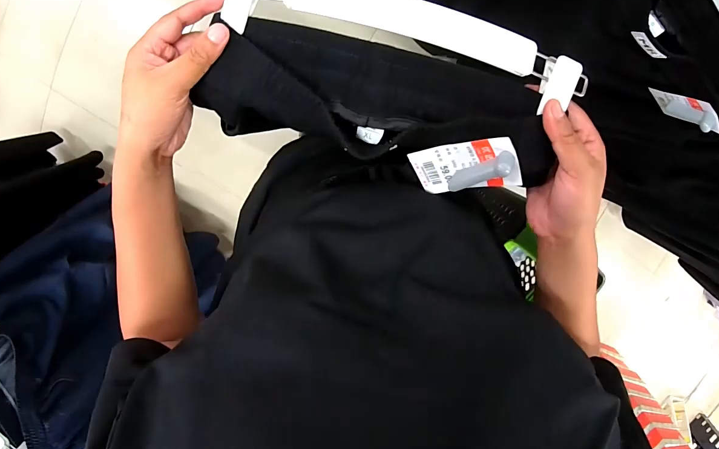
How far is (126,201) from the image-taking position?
26.6cm

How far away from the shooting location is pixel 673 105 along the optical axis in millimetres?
261

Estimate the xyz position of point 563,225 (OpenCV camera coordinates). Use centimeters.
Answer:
(16.6, 0.2, 27.3)

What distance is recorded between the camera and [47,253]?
653mm

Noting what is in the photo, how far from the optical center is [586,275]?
29.5cm

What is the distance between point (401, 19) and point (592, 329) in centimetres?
35.0

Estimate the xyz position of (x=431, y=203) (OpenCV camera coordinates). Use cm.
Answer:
(6.1, -1.7, 31.3)

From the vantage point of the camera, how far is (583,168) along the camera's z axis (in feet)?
0.80

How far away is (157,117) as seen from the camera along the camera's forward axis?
239mm

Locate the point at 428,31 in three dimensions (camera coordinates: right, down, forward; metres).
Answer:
(0.052, -0.143, 0.248)

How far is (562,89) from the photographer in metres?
0.25

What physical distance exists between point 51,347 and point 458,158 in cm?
72.6

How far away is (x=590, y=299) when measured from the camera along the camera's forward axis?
0.31 meters

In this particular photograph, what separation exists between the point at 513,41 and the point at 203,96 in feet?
0.82

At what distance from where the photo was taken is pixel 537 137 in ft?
0.87

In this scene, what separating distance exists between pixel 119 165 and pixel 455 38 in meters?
0.28
